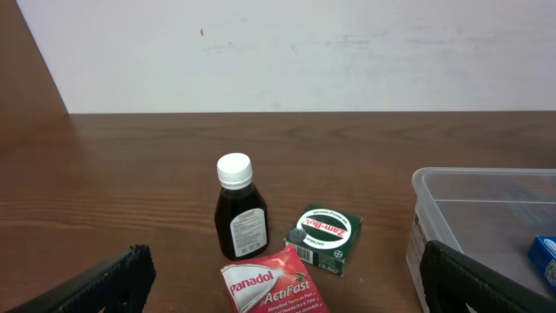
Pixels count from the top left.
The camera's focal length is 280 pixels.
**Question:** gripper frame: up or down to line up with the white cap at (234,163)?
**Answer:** down

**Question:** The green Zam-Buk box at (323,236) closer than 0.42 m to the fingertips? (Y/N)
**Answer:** Y

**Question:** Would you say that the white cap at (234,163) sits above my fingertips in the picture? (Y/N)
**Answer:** Y

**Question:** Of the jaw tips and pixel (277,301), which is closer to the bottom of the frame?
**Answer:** pixel (277,301)

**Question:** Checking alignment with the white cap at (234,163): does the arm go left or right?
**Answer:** left

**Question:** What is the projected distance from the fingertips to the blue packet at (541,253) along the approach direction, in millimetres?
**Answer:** 122 mm

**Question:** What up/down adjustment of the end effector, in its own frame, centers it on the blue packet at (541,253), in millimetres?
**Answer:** down 120 mm

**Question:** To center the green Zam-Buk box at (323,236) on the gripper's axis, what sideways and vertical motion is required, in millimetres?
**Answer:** right 43 mm, then down 123 mm

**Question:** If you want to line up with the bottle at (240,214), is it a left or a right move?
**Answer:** left

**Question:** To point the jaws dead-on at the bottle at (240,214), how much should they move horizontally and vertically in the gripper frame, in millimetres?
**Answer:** left 37 mm, then down 88 mm

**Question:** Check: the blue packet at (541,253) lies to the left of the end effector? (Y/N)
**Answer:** N

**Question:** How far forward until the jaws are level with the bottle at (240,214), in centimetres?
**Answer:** 13.8 cm

